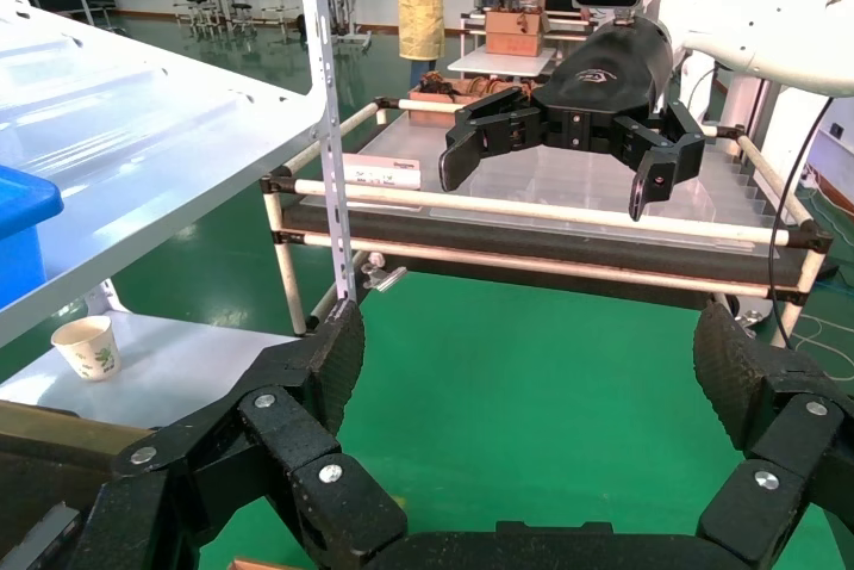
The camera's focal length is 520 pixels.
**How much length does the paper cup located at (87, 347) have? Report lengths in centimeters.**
Around 9.5 centimetres

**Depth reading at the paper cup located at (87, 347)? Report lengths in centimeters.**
Around 76.3 centimetres

